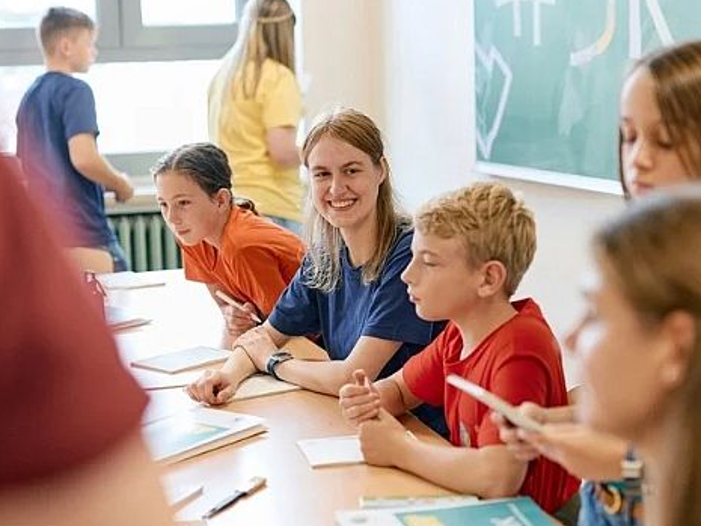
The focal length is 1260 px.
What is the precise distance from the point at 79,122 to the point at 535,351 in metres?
2.84

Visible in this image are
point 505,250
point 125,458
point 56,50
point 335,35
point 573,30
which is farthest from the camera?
point 335,35

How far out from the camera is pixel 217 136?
4563 millimetres

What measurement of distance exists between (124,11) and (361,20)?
1.04 m

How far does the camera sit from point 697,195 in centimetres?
121

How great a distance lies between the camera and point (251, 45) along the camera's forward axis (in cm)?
455

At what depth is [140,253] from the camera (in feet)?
17.6

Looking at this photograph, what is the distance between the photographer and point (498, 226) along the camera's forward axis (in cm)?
222

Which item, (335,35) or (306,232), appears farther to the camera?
(335,35)

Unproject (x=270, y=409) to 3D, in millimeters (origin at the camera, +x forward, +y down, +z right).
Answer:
(2496, 290, -158)

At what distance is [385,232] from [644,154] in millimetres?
937

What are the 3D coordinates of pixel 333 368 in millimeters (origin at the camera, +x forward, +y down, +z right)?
(2568, 215, -34)

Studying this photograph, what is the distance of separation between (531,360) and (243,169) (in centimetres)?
269

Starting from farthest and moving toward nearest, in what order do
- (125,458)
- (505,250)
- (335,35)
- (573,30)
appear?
(335,35) → (573,30) → (505,250) → (125,458)

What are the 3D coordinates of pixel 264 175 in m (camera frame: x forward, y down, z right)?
(4.58, -0.32, -0.31)

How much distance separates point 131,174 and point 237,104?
4.16 ft

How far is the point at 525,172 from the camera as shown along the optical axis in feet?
13.5

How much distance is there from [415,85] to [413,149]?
26cm

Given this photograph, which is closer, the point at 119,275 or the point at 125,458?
the point at 125,458

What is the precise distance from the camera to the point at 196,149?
3.23 meters

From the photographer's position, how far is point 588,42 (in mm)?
3672

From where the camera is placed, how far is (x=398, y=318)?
2577 millimetres
